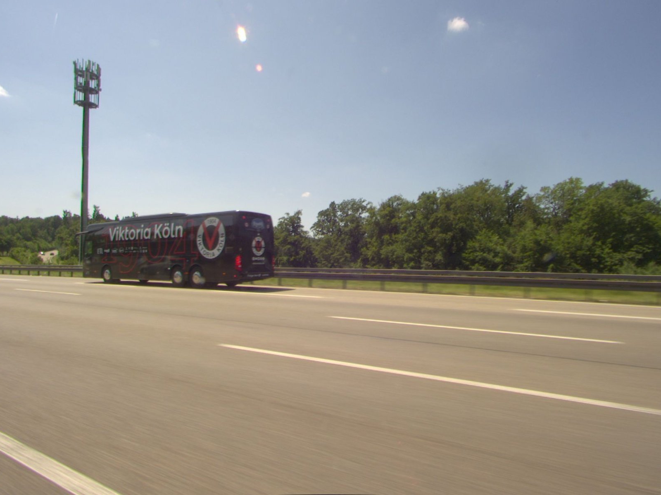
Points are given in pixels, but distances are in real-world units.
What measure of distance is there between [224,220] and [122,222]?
7758 mm

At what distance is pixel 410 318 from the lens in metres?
10.1

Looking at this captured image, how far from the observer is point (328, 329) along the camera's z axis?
27.9 ft

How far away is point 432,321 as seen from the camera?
31.3 ft

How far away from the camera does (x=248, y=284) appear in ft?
65.8

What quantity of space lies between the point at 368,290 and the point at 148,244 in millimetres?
11620

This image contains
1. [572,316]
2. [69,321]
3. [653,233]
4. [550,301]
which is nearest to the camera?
[69,321]

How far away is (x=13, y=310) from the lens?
477 inches

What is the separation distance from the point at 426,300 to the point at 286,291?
661cm

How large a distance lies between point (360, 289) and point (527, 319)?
10.1m

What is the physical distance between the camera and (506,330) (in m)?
8.37

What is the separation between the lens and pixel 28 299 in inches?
582

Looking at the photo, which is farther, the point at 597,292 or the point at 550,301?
the point at 597,292

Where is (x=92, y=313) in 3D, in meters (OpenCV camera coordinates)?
(-6.59, 1.77, 11.15)

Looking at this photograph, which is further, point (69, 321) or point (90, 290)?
point (90, 290)

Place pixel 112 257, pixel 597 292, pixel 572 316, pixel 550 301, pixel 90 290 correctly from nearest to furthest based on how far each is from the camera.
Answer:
pixel 572 316, pixel 550 301, pixel 597 292, pixel 90 290, pixel 112 257

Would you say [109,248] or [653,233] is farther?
[653,233]

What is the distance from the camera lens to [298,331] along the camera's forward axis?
8.18 metres

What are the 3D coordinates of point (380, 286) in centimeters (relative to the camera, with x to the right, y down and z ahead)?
(247, 188, 1994)

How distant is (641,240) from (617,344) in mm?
79229

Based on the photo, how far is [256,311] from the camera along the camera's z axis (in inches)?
448

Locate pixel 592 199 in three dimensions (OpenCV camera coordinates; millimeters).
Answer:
(48951, -8582, 76407)

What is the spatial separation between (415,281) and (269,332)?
10541 mm
